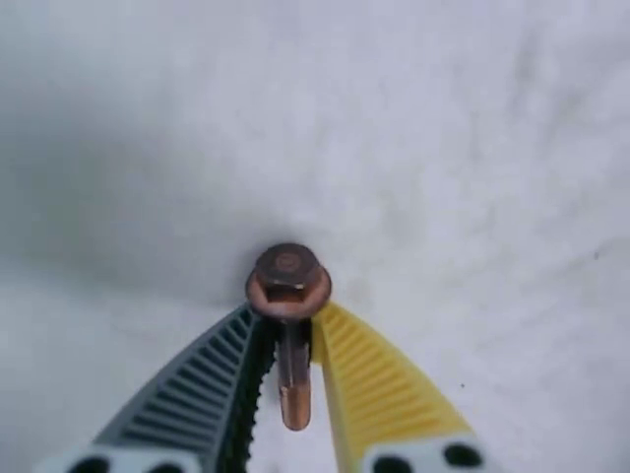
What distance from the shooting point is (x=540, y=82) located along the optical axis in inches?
3.75

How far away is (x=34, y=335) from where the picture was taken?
13.0 cm

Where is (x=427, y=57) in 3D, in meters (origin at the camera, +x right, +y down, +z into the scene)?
(0.023, -0.037, 0.091)

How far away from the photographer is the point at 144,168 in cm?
10.2

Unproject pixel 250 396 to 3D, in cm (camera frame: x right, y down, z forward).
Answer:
(-1.4, 3.4, 9.5)

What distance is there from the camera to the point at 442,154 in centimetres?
10.4

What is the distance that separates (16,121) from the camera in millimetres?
95

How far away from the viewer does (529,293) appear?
131 mm

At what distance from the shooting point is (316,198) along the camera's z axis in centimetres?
10.9

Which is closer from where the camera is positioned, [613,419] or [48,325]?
[48,325]

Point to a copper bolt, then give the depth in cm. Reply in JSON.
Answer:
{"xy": [287, 295], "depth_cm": 10.8}

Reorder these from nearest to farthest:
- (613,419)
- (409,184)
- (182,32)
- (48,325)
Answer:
(182,32), (409,184), (48,325), (613,419)

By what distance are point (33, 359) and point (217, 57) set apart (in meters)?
0.108

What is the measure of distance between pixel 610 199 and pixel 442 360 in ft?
0.223

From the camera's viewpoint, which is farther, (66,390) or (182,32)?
(66,390)

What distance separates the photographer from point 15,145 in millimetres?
98

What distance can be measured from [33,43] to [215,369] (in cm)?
7.4

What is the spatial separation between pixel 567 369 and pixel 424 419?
0.305 ft
